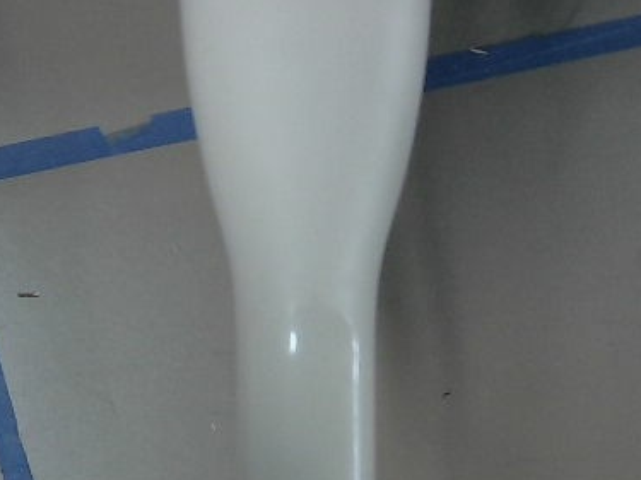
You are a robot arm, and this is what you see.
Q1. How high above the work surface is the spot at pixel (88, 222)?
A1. 0.000 meters

